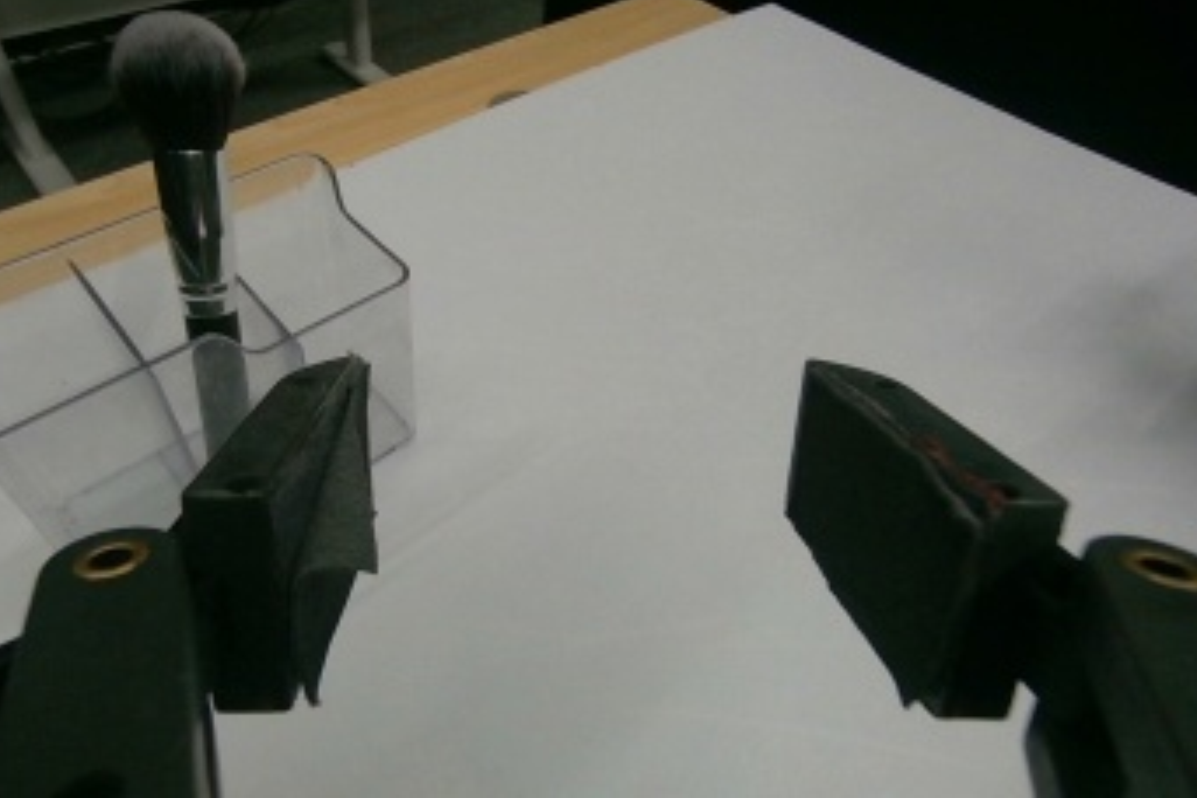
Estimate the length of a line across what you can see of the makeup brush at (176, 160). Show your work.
True span ≈ 7.5 cm
Endpoints: (176, 12), (176, 274)
Span in the image = 274 − 12 = 262 px
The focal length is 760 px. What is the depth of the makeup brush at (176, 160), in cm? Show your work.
Distance from the camera = focal length × true span ÷ span in the image = 760 × 7.5 ÷ 262 = 21.8 cm
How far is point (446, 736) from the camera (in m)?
0.24
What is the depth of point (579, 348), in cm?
34.9
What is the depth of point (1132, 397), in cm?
34.9
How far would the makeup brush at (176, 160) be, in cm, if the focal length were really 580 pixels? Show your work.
Distance from the camera = focal length × true span ÷ span in the image = 580 × 7.5 ÷ 262 = 16.6 cm
